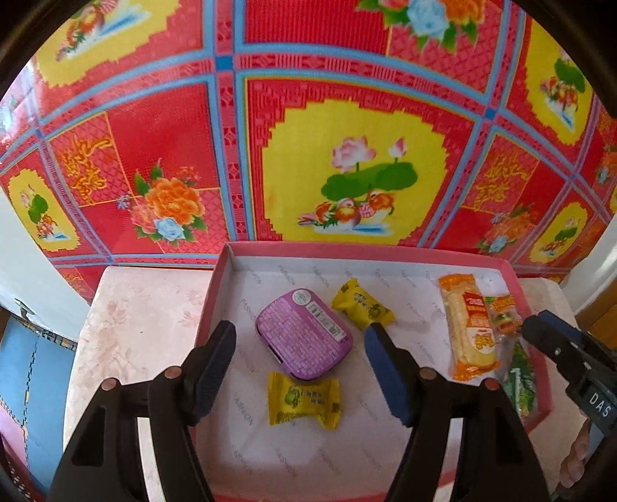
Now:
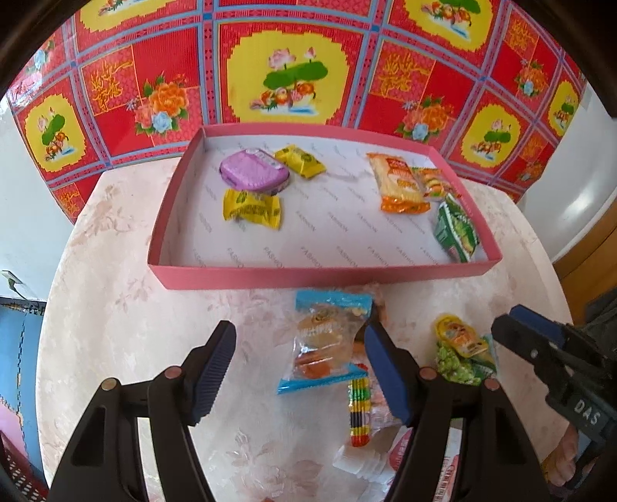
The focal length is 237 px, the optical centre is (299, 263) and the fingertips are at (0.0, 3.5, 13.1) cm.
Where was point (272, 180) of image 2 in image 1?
[332, 364]
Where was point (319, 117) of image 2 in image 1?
[392, 238]
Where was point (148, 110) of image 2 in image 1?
[148, 213]
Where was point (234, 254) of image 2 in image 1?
[283, 456]
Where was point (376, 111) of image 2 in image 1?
[461, 227]
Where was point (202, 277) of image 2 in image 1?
out of view
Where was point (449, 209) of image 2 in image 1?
[520, 373]
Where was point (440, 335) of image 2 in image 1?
out of view
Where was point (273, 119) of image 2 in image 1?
[329, 239]
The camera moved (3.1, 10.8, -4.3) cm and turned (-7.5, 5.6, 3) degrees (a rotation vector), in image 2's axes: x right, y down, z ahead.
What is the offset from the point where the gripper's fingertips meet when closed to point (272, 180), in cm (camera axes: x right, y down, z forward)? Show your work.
Match in image 1: (332, 364)
Lens distortion: small
Without the rotation = (332, 364) rotated by (7.5, -5.6, -3) degrees = (312, 327)
Parallax in y = 327 - 180 = 147 px
Pixels from centre = 327 - 263 = 64 px
Depth = (focal length * move down - pixels from centre * move ahead) / parallax = (237 * 10.8 - 64 * (-4.3)) / 147 = (2559.6 - (-275.2)) / 147 = 2834.8 / 147 = 19.3 cm
Right of the camera ≈ -2.3 cm
Down from the camera ≈ -7.0 cm
From the fingertips = (right, down, depth) - fingertips = (-2.3, -7.0, 19.3) - (0.0, 3.5, 13.1) = (-2.3, -10.5, 6.2) cm
Between the fingers? no
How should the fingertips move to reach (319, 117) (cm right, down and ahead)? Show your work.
Match in image 1: (392, 238)
Lens distortion: too large to triangulate
Estimated depth ≈ 21.5 cm
Right of the camera ≈ 2.2 cm
Down from the camera ≈ -15.3 cm
From the fingertips = (right, down, depth) - fingertips = (2.2, -15.3, 21.5) - (0.0, 3.5, 13.1) = (2.2, -18.8, 8.4) cm
Between the fingers? no
